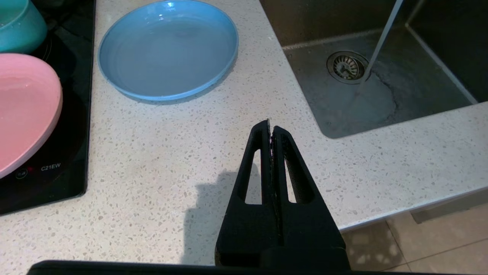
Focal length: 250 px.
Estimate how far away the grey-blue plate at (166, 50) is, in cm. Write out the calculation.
Actual size ≈ 19.9 cm
Endpoints: (98, 56), (238, 44)
Apparent size = √((238 − 98)² + (56 − 44)²) = 141 px
Distance from the camera = focal length × actual size ÷ apparent size = 250 × 19.9 ÷ 141 = 35.3 cm
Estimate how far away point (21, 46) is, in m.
0.344
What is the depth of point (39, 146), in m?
0.282
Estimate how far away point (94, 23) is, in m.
0.412
